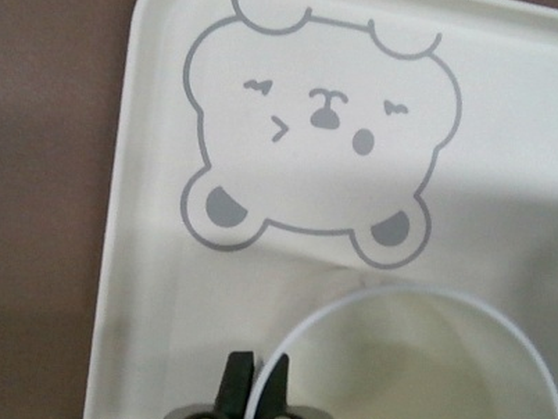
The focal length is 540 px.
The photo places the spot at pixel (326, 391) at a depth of 0.21 metres.
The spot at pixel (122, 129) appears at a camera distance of 0.18 metres.
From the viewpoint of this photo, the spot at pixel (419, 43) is 0.20 metres away.
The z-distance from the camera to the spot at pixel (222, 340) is 0.20 metres.
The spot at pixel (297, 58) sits 0.19 metres from the camera.
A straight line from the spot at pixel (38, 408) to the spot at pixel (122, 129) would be 0.10 metres long.
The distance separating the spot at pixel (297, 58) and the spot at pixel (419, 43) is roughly 0.05 metres.
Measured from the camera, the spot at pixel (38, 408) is 0.19 metres away.
